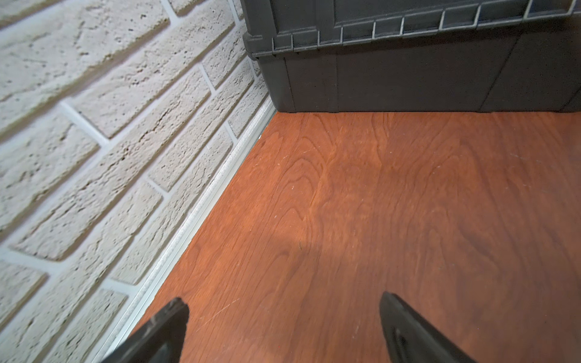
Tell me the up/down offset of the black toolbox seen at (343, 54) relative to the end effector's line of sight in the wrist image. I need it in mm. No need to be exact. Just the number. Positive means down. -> -109
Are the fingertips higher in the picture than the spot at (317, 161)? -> no
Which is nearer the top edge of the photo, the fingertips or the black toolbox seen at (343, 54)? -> the black toolbox seen at (343, 54)
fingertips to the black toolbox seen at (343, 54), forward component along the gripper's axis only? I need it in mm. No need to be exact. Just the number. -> 223
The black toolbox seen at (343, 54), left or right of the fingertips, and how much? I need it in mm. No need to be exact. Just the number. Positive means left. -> -69
